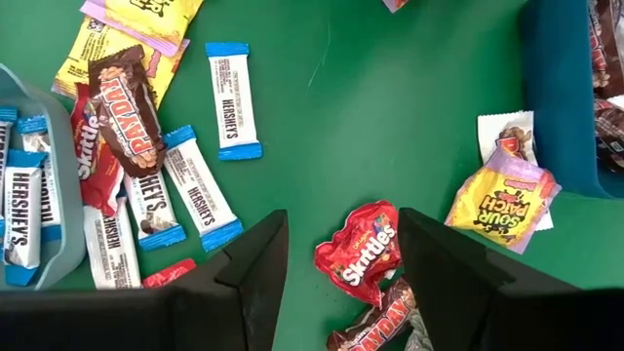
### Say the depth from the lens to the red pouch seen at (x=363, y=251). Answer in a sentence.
The range from the camera to the red pouch seen at (x=363, y=251) is 24.3 centimeters.

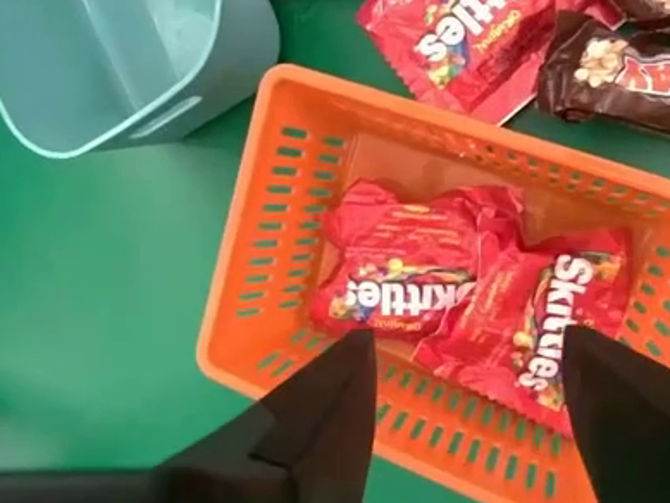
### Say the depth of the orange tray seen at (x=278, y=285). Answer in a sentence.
The range from the camera to the orange tray seen at (x=278, y=285) is 22.9 centimeters.

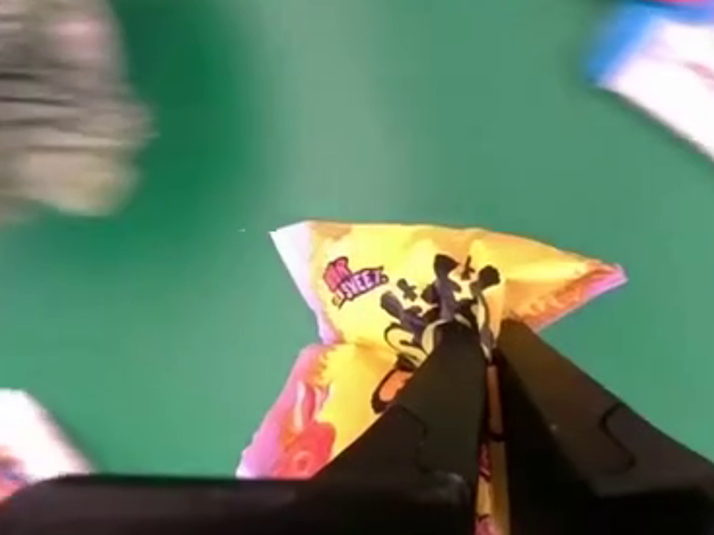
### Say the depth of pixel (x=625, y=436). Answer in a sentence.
The range from the camera to pixel (x=625, y=436) is 6.4 centimeters.

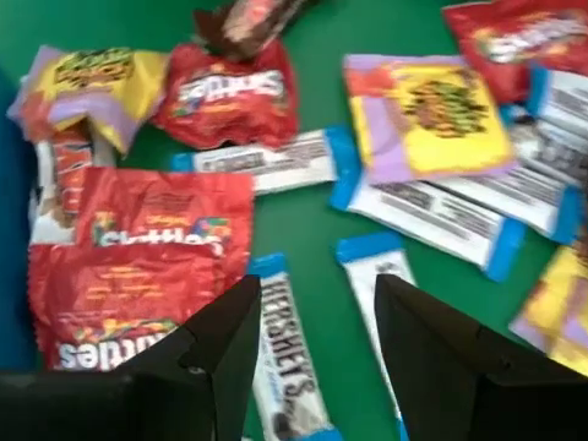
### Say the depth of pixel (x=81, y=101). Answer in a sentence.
The range from the camera to pixel (x=81, y=101) is 17.0 centimeters.

